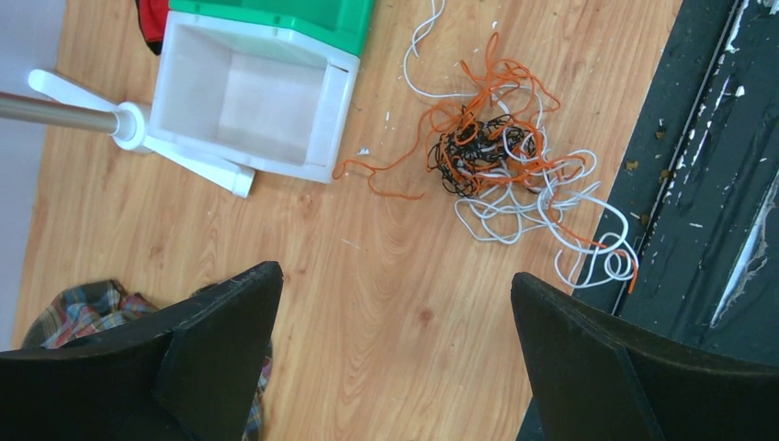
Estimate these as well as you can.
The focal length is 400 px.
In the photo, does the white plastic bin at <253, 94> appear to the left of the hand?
Yes.
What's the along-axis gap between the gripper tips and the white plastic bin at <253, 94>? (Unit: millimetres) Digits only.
304
